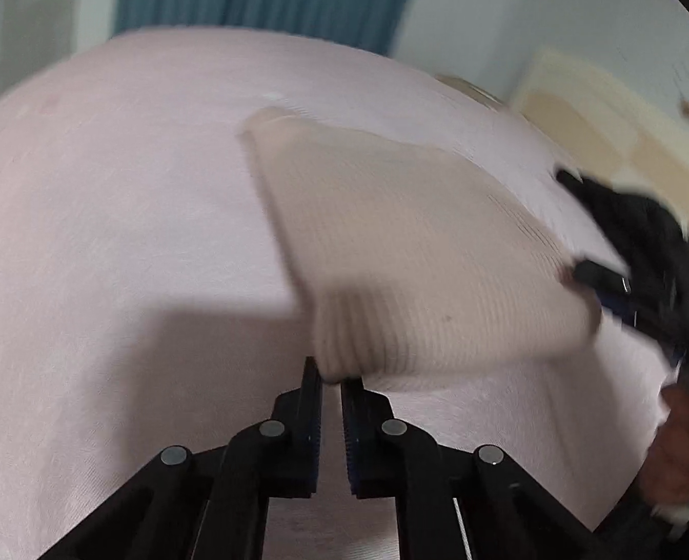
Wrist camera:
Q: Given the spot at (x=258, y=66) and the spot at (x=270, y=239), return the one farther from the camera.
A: the spot at (x=258, y=66)
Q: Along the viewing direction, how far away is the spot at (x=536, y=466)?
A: 5.6 inches
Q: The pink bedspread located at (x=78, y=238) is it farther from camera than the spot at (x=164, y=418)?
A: yes
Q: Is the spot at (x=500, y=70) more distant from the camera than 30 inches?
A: yes
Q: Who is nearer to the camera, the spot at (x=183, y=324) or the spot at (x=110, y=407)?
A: the spot at (x=110, y=407)
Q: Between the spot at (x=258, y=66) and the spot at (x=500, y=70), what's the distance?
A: 83.3 inches
